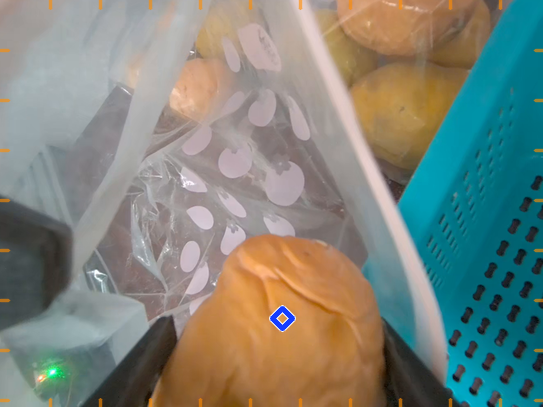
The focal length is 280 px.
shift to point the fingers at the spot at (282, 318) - Right 0.003 m; up 0.025 m.
